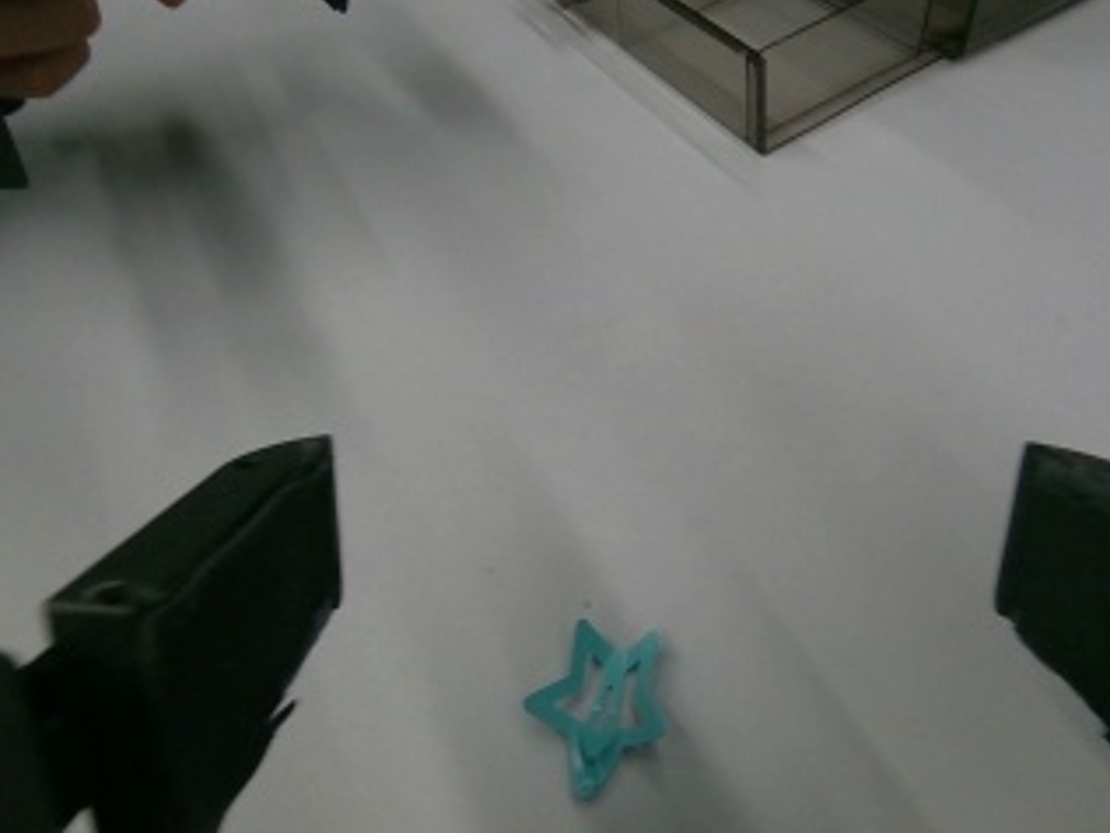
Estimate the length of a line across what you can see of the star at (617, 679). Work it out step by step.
Actual size ≈ 2.4 cm
Opposite edges: (561, 734), (660, 640)
Size in pixels = √((660 − 561)² + (734 − 640)²) = 137 px
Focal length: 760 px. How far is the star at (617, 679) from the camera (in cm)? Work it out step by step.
Depth = focal length × actual size / size in pixels = 760 × 2.4 / 137 = 13.3 cm
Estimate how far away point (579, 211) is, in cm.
22.1
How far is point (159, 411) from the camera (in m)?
0.199
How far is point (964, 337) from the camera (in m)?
0.176
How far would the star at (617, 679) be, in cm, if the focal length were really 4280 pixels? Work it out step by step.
Depth = focal length × actual size / size in pixels = 4280 × 2.4 / 137 = 75.0 cm
